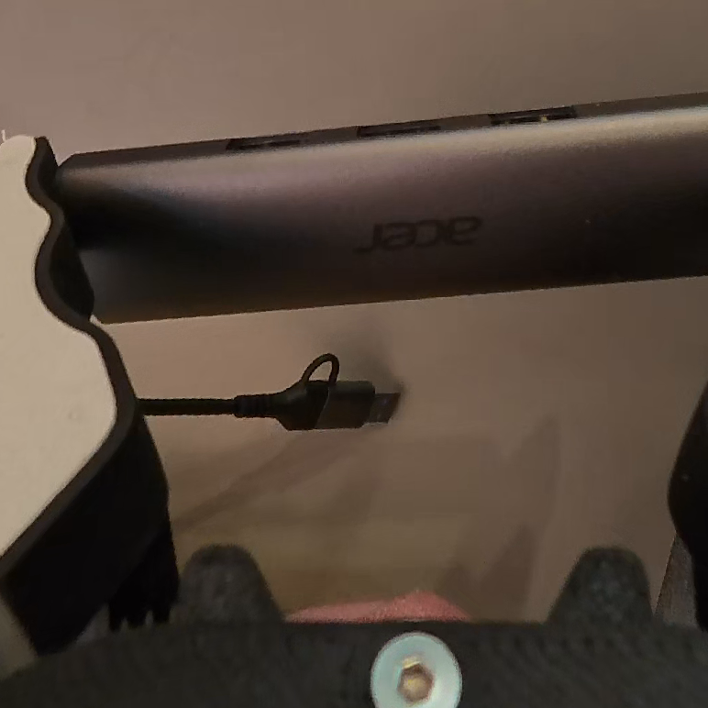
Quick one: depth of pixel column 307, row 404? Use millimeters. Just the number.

264

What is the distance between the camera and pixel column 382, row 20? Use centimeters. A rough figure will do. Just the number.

23

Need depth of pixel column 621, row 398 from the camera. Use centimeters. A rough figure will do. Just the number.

26

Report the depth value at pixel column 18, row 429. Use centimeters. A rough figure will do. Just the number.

8

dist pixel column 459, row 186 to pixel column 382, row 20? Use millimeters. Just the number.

152

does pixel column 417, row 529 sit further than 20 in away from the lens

nope

